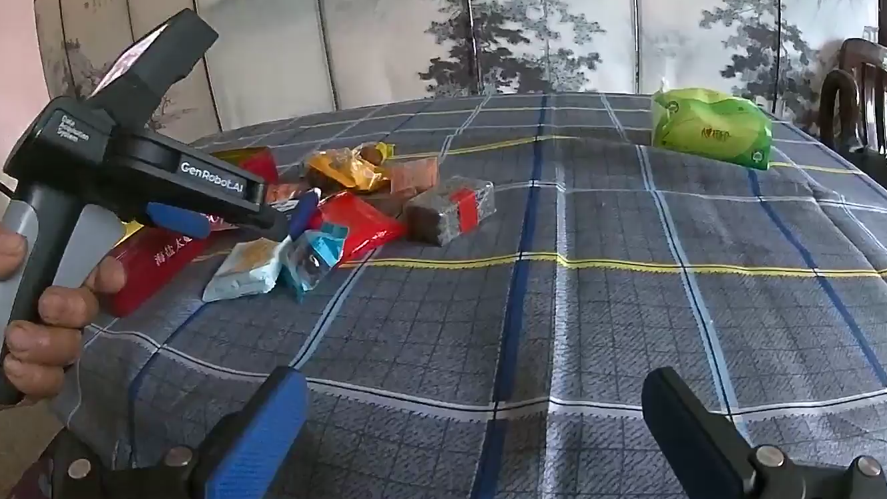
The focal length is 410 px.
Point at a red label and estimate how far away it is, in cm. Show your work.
Position in the image: (464, 197)
Edges: (460, 190), (473, 228)
Apparent size = √((473 − 460)² + (228 − 190)²) = 40 px
Physical size ≈ 2.9 cm
Distance from the camera = focal length × physical size ÷ apparent size = 410 × 2.9 ÷ 40 = 29.7 cm
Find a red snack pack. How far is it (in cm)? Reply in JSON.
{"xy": [371, 227], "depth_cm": 29.6}
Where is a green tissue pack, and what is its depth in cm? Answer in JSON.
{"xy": [701, 121], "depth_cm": 37.0}
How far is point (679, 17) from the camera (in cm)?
97.5
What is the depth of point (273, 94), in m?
1.27
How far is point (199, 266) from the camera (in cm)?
28.9
